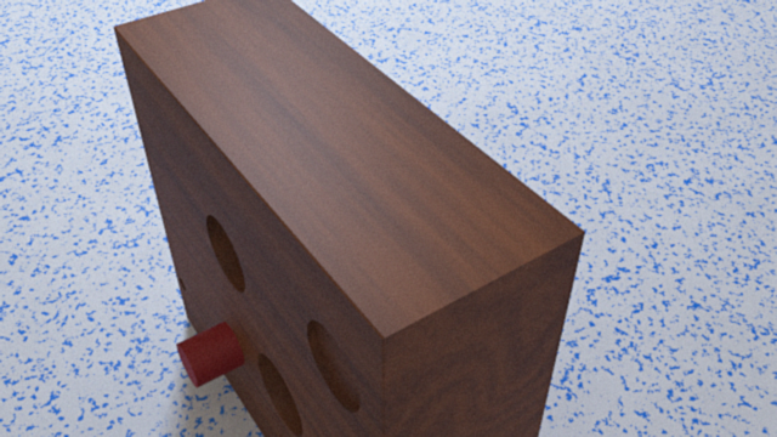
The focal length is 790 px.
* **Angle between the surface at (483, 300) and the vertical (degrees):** 0°
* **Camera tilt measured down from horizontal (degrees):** 42°
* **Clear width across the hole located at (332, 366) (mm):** 29 mm
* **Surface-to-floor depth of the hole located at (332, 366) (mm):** 3 mm
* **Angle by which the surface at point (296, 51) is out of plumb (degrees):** 90°
